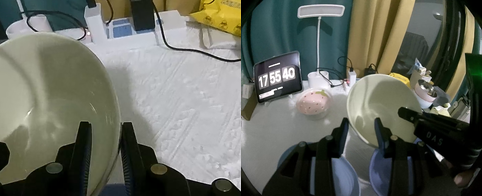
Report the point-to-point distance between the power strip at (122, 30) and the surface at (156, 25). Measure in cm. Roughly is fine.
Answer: 6cm.
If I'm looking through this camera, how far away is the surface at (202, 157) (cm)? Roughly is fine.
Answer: 23cm.
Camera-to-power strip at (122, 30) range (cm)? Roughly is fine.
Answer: 36cm.
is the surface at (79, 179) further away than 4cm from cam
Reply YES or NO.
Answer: YES.
